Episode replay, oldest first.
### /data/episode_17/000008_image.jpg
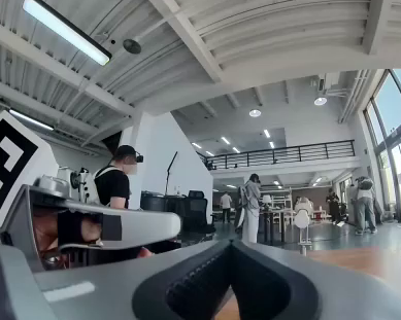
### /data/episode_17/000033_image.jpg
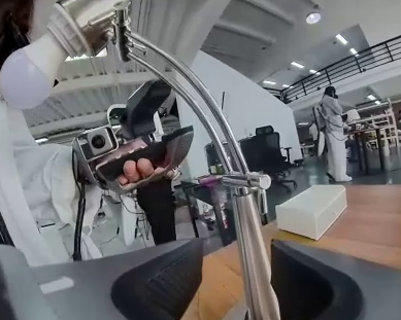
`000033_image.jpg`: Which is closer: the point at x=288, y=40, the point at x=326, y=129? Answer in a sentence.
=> It's the point at x=326, y=129.
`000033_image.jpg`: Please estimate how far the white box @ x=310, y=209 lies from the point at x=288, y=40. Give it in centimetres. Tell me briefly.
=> Looks like 832 centimetres.
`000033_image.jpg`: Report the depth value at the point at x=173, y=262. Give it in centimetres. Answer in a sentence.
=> The point at x=173, y=262 sits about 8 centimetres away.
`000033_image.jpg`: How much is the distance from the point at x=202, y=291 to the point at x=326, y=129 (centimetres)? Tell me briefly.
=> Looks like 263 centimetres.
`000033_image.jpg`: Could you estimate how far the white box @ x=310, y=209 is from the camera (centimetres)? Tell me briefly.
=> 34 centimetres from the camera.
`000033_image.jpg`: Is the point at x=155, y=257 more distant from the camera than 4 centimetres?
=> Yes
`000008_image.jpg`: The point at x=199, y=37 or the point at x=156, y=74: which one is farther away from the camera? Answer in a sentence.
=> The point at x=156, y=74 is the more distant one.
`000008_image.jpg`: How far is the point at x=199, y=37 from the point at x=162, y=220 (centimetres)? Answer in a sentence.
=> My estimate is 201 centimetres.
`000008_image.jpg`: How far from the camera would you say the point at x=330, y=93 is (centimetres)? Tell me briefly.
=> Depth: 470 centimetres.
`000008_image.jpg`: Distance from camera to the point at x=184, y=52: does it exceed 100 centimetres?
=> Yes
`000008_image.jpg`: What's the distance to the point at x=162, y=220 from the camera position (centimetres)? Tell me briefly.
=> Maybe 13 centimetres.
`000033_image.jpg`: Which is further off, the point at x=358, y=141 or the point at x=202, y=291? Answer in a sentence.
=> The point at x=358, y=141 is the more distant one.
